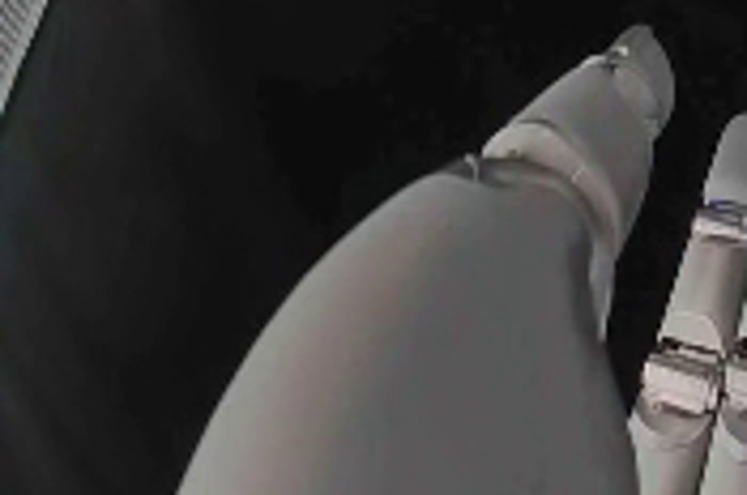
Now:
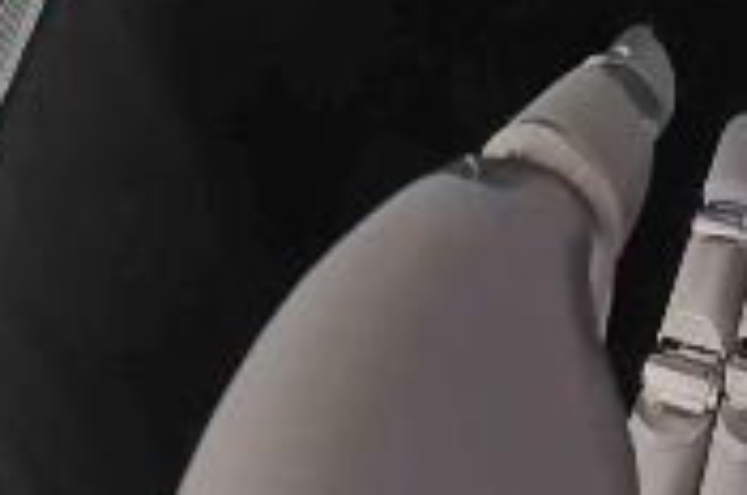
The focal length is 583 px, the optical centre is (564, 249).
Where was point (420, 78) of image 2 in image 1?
[443, 42]
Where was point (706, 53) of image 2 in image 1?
[723, 24]
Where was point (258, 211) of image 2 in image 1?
[281, 169]
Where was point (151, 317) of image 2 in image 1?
[173, 274]
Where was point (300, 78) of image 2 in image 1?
[324, 41]
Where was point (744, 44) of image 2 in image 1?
out of view
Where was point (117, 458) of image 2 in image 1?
[136, 412]
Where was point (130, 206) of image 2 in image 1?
[151, 166]
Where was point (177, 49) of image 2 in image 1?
[199, 12]
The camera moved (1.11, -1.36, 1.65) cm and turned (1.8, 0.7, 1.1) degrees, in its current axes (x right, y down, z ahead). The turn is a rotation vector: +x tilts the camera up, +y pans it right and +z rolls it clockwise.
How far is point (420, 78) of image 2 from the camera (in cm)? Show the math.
In image 1: (443, 42)
Lens distortion: too large to triangulate
Depth by eye ≈ 64.5 cm
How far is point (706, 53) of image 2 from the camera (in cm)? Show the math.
In image 1: (723, 24)
Lens distortion: too large to triangulate
Depth by eye ≈ 61.9 cm
